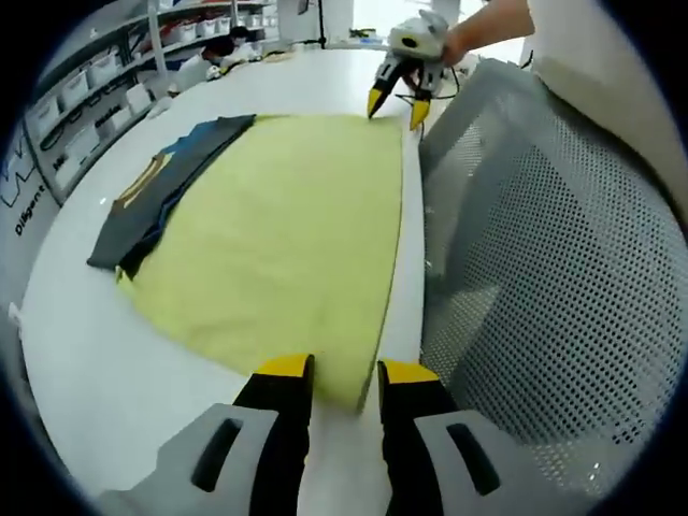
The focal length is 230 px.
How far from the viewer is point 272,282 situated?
0.16 meters

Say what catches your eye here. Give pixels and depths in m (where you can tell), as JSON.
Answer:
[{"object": "garment", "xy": [161, 187], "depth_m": 0.225}, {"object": "white worktop", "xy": [86, 366]}, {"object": "pale yellow template", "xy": [280, 226], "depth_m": 0.189}]

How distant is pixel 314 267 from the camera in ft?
0.55

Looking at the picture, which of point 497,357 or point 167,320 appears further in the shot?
point 167,320

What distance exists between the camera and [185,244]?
17.7 cm

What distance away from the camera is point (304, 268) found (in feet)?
0.55

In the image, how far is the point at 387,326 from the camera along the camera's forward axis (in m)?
0.14

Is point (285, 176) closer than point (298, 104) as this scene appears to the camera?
Yes

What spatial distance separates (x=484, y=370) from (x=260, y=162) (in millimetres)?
292

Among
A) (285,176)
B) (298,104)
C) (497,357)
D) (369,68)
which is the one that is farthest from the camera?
(369,68)

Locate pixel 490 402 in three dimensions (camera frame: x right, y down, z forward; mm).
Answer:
(77, 78, 87)

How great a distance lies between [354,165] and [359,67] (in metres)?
0.72

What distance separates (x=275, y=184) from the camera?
22.1cm

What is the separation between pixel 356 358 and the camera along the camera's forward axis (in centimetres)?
13.2

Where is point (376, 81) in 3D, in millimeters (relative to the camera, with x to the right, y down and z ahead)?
(44, -277, 278)

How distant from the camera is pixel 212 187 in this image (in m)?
0.22

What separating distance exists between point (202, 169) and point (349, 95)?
0.34 m

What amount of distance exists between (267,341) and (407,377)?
9.3 cm
